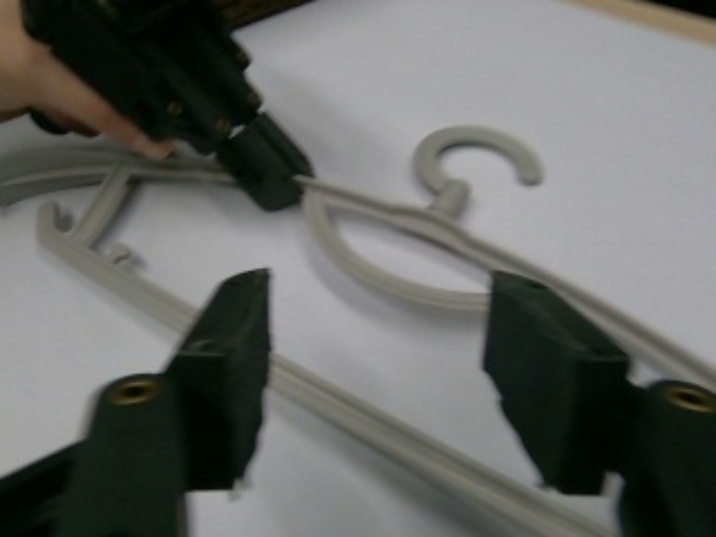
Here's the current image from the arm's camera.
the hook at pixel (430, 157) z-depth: 26 centimeters.
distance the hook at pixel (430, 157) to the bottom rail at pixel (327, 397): 14 centimeters.
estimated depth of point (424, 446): 16 centimeters.
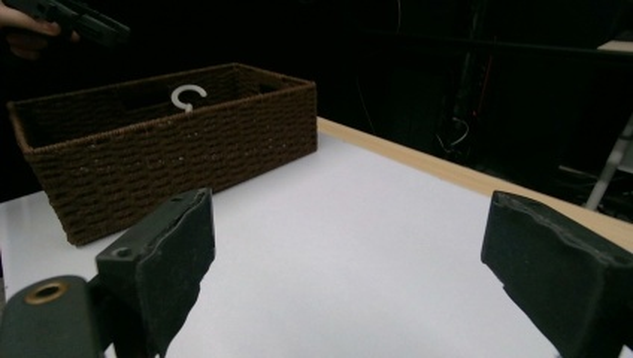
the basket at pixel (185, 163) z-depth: 42 centimeters.
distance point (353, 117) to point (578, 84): 88 centimeters.
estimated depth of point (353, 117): 161 centimeters.
